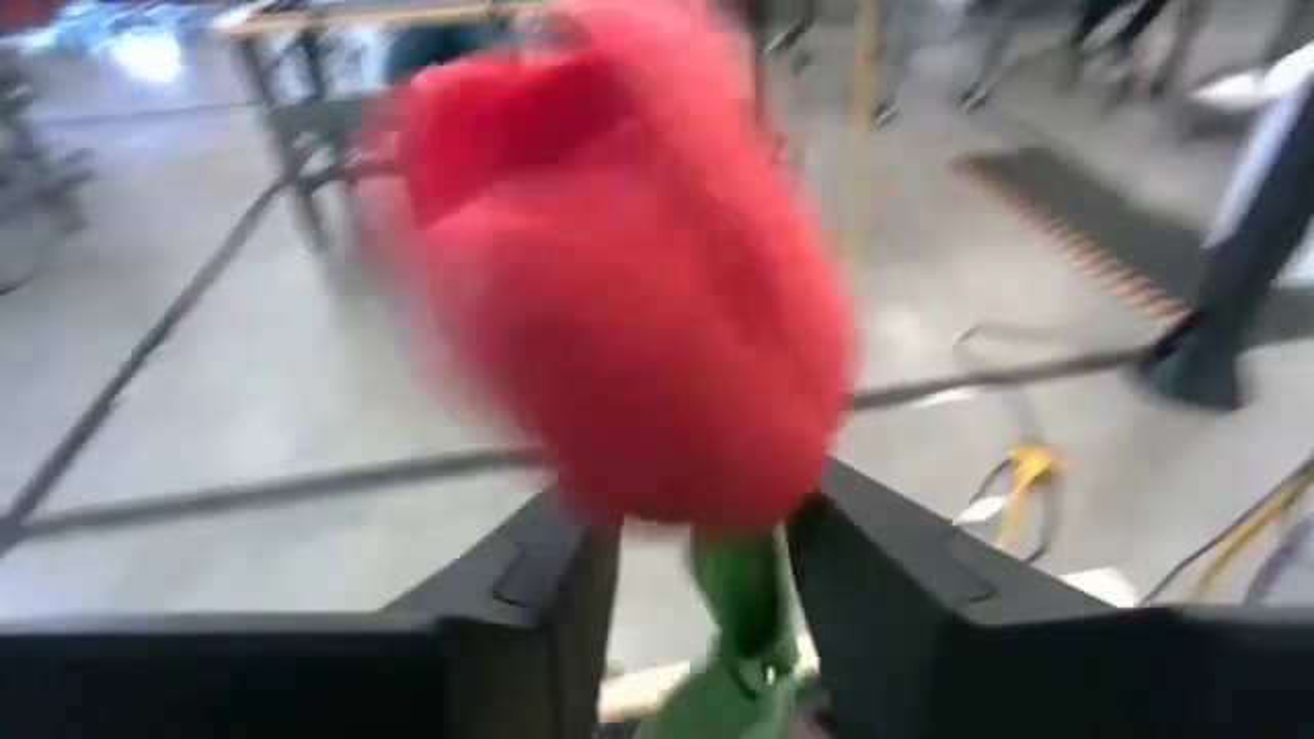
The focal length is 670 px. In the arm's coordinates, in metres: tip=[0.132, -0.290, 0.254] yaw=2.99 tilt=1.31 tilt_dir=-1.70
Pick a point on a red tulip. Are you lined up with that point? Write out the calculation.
Red tulip: at (619, 308)
Where the gripper would land, going straight down: (718, 476)
Offset right in the image ≈ -0.011 m
Offset up in the image ≈ -0.024 m (as if seen from straight overhead; perspective puts the point's pixel above the landing spot)
Image right, in the arm's axes = (cos(yaw), sin(yaw)) = (cos(2.99), sin(2.99)) = (-0.989, 0.151)
Image up, in the arm's axes = (-sin(yaw), cos(yaw)) = (-0.151, -0.989)
Move = offset right × image right + offset up × image up = -0.011 × (-0.989, 0.151) + (-0.024) × (-0.151, -0.989) = (0.015, 0.022) m
New position = tip + move = (0.132, -0.290) + (0.015, 0.022) = (0.147, -0.268) m
Distance to move = √(0.015² + 0.022²) = 0.027 m
Lined up (within 0.02 m)? 0.027 ≥ 0.02, so no
